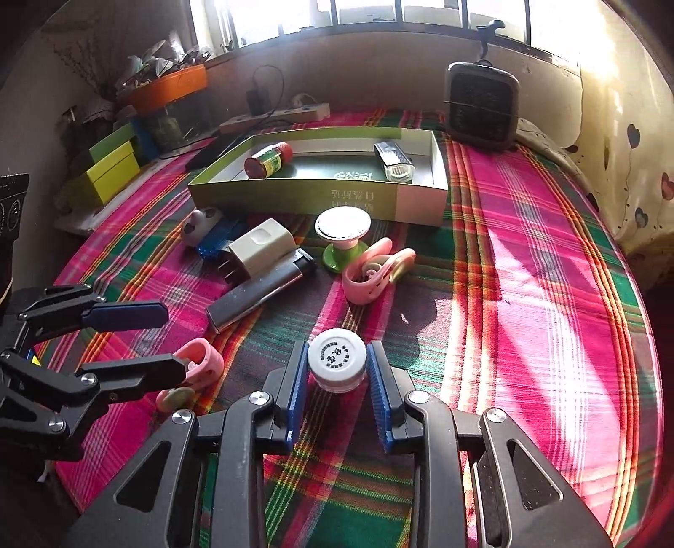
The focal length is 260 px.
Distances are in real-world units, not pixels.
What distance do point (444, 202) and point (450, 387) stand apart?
0.419ft

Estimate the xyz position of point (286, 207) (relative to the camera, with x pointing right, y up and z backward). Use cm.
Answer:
(-4.1, 6.5, -21.3)

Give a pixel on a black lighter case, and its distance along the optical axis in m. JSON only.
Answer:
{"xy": [394, 160], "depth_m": 0.223}

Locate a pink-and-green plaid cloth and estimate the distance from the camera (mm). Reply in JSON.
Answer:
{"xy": [526, 269], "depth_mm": 151}

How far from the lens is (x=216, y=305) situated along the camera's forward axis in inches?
5.93

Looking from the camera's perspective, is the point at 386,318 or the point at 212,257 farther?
the point at 212,257

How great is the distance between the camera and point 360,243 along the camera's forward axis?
0.578 ft

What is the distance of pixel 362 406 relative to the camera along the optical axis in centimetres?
11.3

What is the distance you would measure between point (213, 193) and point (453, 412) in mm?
247

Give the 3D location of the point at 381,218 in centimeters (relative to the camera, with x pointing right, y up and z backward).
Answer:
(3.7, 5.1, -19.8)

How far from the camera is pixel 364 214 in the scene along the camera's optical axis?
0.156 metres

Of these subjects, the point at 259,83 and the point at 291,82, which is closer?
the point at 259,83

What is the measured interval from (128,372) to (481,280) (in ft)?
0.665

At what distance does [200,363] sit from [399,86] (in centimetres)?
58.6

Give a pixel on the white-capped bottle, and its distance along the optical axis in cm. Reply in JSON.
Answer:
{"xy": [335, 360], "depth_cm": 10.9}

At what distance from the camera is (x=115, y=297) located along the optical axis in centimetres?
18.2

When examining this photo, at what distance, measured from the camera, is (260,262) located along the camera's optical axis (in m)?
0.165

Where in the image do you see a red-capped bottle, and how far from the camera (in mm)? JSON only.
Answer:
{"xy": [267, 159], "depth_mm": 251}

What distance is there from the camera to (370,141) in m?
0.278

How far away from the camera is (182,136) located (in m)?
0.518

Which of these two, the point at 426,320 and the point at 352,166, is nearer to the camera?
the point at 426,320
